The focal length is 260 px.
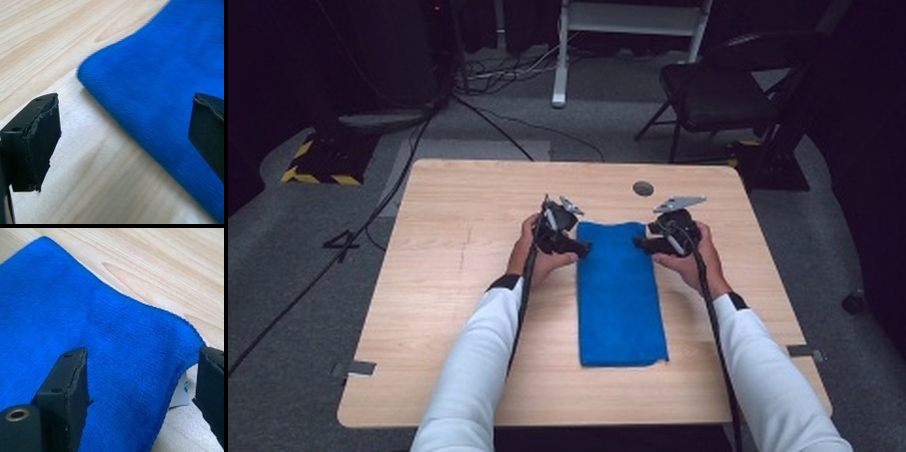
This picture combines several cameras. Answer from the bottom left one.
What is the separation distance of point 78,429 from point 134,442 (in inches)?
1.95

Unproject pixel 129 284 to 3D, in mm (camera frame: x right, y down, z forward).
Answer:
(13, -41, 192)

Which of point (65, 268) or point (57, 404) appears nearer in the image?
point (57, 404)

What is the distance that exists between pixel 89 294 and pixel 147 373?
70 millimetres

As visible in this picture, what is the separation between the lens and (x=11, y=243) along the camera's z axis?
0.213m

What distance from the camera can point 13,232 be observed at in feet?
0.724

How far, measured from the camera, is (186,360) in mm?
143

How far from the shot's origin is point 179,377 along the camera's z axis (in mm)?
138

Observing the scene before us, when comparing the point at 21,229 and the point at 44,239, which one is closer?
the point at 44,239

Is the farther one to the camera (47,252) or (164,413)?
(47,252)

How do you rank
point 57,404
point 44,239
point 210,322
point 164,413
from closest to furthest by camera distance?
point 57,404
point 164,413
point 210,322
point 44,239

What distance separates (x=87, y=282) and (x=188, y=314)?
0.073 metres

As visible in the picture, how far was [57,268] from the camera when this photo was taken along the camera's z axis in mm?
185

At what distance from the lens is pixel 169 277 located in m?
0.196

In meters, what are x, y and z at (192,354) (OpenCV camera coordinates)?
(0.046, 0.008, 0.145)

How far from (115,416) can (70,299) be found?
0.087 m

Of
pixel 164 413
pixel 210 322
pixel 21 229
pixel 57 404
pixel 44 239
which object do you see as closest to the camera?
pixel 57 404

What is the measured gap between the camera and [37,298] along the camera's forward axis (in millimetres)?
177

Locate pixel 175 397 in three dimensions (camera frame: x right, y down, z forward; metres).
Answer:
(0.035, 0.032, 0.141)

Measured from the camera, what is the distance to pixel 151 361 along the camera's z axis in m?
0.148

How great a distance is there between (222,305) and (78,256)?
0.379 ft

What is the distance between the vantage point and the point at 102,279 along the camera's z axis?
0.193 m

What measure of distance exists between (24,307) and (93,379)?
0.237ft
